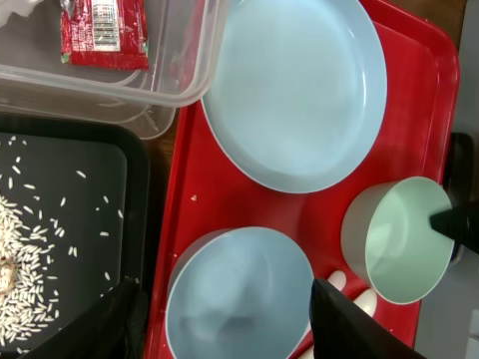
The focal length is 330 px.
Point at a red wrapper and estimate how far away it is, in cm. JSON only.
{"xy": [104, 33], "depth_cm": 21.3}
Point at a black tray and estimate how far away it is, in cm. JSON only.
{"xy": [95, 149], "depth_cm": 22.8}
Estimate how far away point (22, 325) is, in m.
0.220
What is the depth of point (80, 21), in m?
0.208
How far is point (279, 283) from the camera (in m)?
0.286
